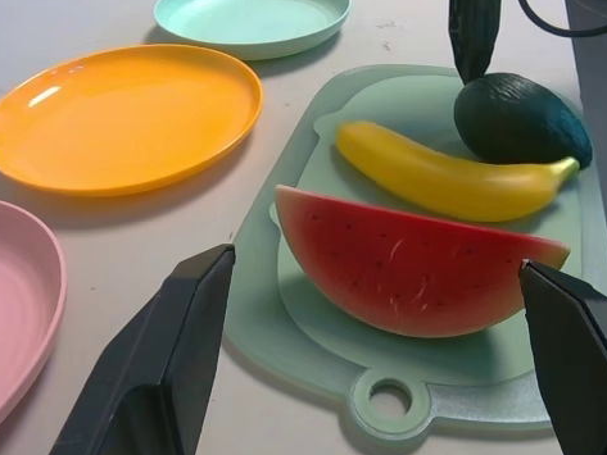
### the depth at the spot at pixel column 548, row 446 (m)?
0.20 m.

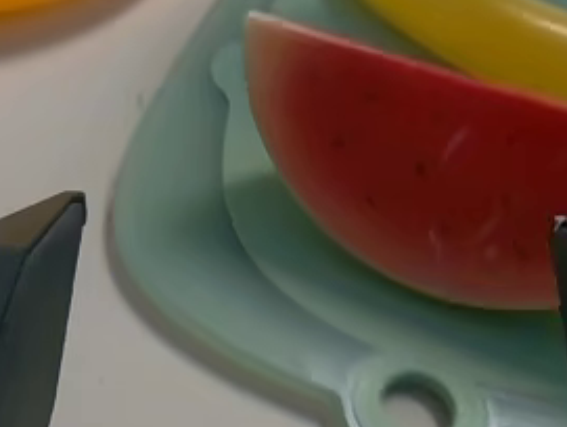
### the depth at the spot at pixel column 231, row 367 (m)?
0.22 m.

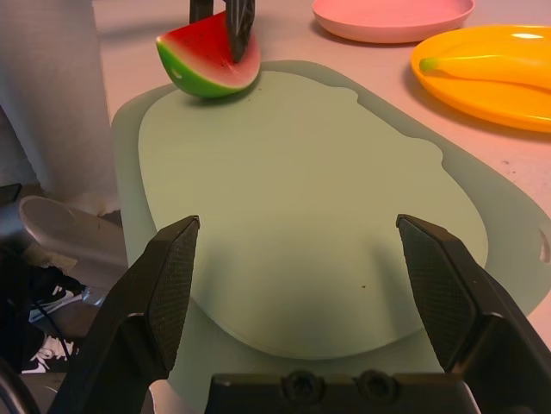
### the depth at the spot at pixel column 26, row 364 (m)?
0.61 m.

